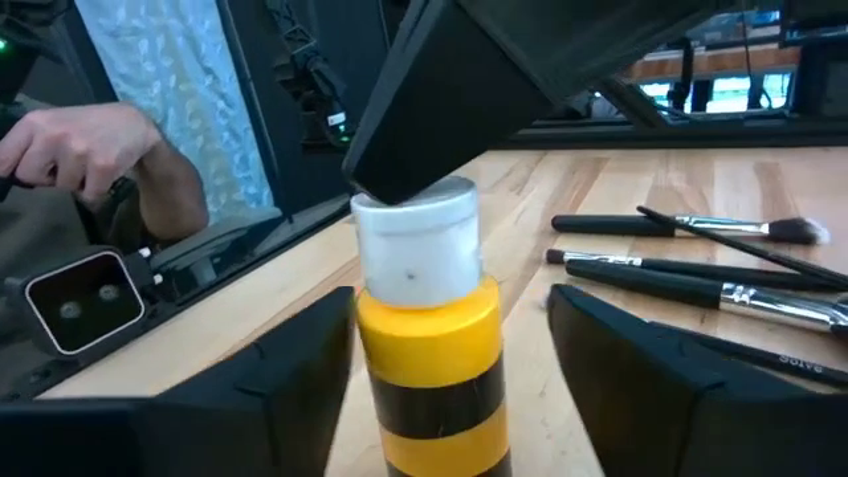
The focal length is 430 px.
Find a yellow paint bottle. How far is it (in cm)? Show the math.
Position in the image: (428, 319)
Endpoints: (360, 335), (500, 324)
Size in the image = sqrt((500 - 360)^2 + (335 - 324)^2) = 140 px
Physical size ≈ 2.9 cm
Depth = focal length * physical size / size in the image = 430 * 2.9 / 140 = 8.9 cm
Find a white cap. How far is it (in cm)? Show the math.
Position in the image: (419, 233)
Endpoints: (361, 255), (478, 235)
Size in the image = sqrt((478 - 361)^2 + (255 - 235)^2) = 119 px
Physical size ≈ 2.4 cm
Depth = focal length * physical size / size in the image = 430 * 2.4 / 119 = 8.7 cm
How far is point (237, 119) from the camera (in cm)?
261.5
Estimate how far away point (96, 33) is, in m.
1.74
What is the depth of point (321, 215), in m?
0.40
